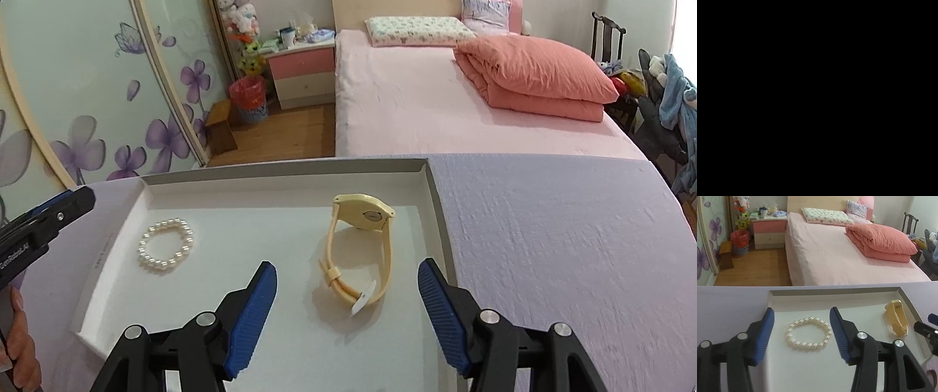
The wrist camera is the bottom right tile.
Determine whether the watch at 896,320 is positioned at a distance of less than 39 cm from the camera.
Yep.
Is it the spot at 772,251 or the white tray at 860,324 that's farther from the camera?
Of the spot at 772,251 and the white tray at 860,324, the more distant from the viewpoint is the spot at 772,251.
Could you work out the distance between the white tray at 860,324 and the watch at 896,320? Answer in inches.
The real-world distance between the white tray at 860,324 and the watch at 896,320 is approximately 3 in.
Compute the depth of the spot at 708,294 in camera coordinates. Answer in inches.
The spot at 708,294 is at a depth of 9 in.
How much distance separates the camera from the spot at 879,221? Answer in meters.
In this image, the depth of the spot at 879,221 is roughly 2.15 m.
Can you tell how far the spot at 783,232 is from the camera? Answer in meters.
Seen from the camera, the spot at 783,232 lies at a depth of 1.57 m.
